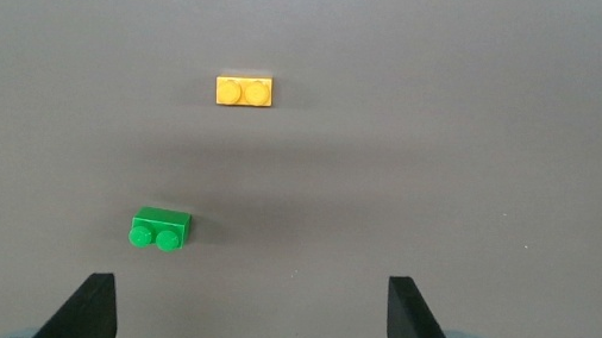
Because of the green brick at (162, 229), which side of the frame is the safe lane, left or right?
right

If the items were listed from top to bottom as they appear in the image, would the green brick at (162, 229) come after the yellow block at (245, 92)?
yes

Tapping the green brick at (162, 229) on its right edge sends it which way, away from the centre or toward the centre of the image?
away from the centre

